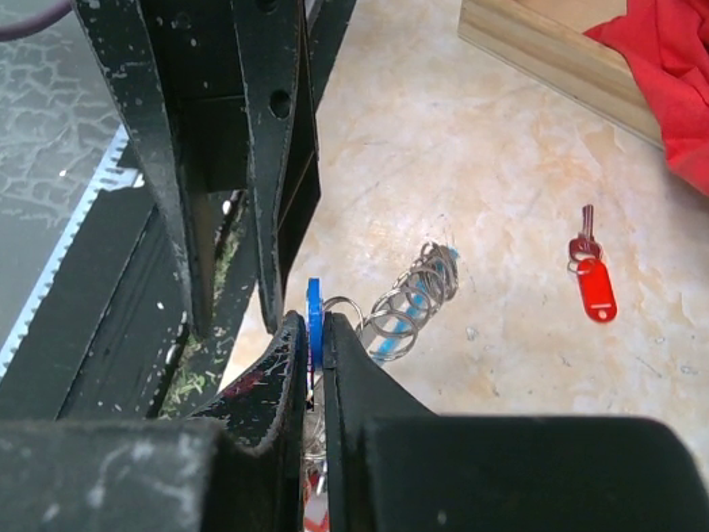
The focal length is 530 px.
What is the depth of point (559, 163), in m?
0.433
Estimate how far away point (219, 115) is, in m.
0.204
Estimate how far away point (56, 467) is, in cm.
3.2
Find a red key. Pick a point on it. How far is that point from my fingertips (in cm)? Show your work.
Where the fingertips would meet: at (322, 325), depth: about 14.9 cm
Red key: at (596, 286), depth: about 38.5 cm
Forward = object depth - fingertip depth = 38.5 - 14.9 = 23.6 cm
Right of the fingertips: about 19.4 cm
Down from the fingertips: about 0.4 cm
Total distance = sqrt(forward^2 + right^2 + down^2) = sqrt(23.6^2 + 19.4^2 + 0.4^2) = 30.6 cm
